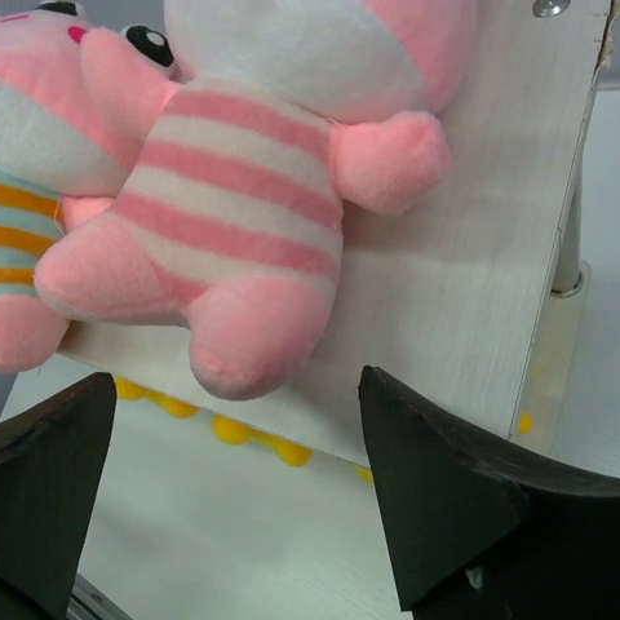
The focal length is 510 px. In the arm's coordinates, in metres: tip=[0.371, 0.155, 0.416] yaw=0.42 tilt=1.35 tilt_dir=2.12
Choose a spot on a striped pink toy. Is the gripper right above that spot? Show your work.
Striped pink toy: at (305, 106)
Spot straight below the gripper: (236, 379)
Error right in the picture: about 0.034 m
Error up in the picture: about 0.074 m
Picture right, in the arm's axes = (cos(yaw), sin(yaw)) = (cos(0.42), sin(0.42)) = (0.913, 0.408)
Picture up, in the arm's axes = (-sin(yaw), cos(yaw)) = (-0.408, 0.913)
Move = error right * picture right + error up * picture up = 0.034 * (0.913, 0.408) + 0.074 * (-0.408, 0.913) = (0.001, 0.081) m
Goal = tip + move = (0.371, 0.155) + (0.001, 0.081) = (0.372, 0.236) m
Length of the move = sqrt(0.001^2 + 0.081^2) = 0.081 m
Lined up (within 0.02 m)? 0.081 >= 0.02, so no
